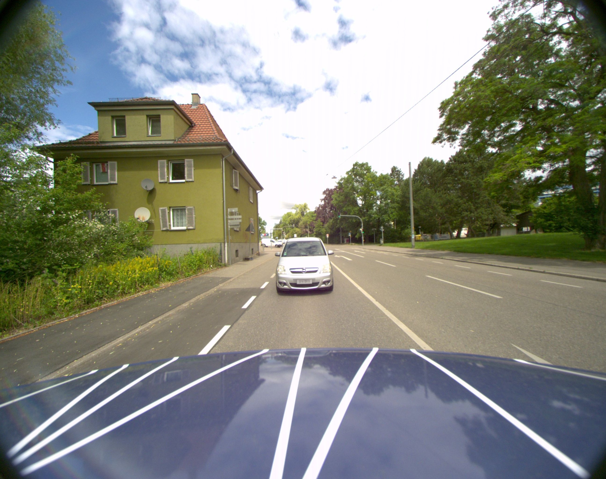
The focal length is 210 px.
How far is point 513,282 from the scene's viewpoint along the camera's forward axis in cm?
730

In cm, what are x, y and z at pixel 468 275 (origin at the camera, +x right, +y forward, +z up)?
(676, 877, -140)

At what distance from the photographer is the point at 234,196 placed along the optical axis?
14247 millimetres

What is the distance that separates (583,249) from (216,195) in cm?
2068

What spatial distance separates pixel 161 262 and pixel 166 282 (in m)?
0.75

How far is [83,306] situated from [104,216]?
5230 mm

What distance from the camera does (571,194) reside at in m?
13.1

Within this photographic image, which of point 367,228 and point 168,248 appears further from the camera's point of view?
point 367,228

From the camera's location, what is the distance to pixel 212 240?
40.0 ft

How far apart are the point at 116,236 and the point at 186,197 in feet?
14.5

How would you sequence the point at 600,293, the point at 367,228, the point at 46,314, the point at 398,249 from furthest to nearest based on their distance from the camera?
the point at 367,228 > the point at 398,249 > the point at 600,293 > the point at 46,314

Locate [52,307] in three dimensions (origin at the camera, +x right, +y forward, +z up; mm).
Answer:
(-4912, 4153, -1284)

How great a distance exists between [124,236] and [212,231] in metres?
4.01

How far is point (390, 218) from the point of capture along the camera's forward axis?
42.8 metres

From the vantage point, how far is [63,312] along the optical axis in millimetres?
4510

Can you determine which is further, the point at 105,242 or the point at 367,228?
the point at 367,228

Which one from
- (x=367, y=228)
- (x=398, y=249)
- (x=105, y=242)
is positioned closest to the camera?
(x=105, y=242)

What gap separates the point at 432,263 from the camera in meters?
12.9

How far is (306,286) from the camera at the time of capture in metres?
5.75

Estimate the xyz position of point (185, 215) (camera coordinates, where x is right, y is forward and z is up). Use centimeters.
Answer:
(-685, 1224, 150)

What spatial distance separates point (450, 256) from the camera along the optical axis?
1565 centimetres

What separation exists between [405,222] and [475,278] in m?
66.0

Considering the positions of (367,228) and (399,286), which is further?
(367,228)
